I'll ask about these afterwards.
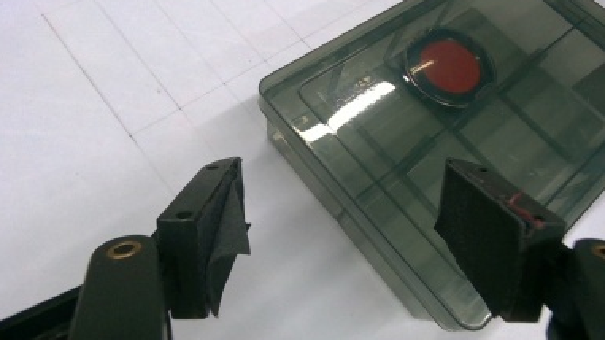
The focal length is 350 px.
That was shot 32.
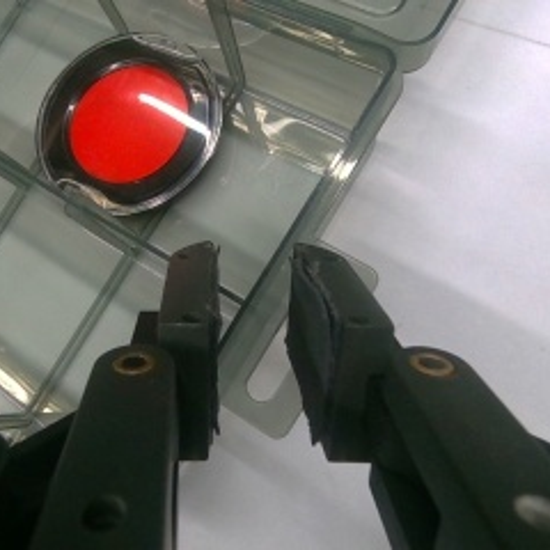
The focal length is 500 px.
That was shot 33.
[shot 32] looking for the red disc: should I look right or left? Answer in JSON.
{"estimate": "right"}

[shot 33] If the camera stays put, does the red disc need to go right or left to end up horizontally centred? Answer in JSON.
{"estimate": "right"}

